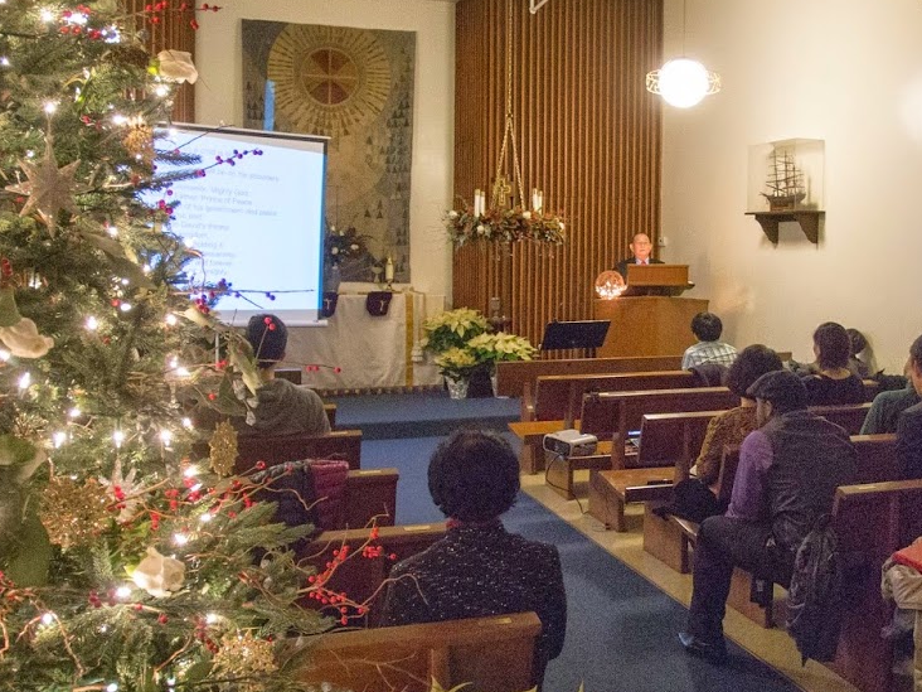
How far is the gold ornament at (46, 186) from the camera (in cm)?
115.8
